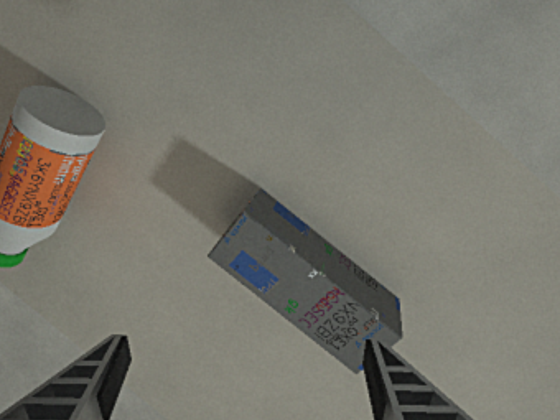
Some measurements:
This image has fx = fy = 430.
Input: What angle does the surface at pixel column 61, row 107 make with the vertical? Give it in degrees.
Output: 0°
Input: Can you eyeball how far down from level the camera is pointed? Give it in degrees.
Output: 64°
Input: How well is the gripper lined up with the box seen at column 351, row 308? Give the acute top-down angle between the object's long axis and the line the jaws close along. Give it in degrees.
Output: 37°
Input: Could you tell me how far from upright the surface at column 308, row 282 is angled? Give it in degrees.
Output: 90°
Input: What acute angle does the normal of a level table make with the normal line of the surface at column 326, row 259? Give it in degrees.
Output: 90°
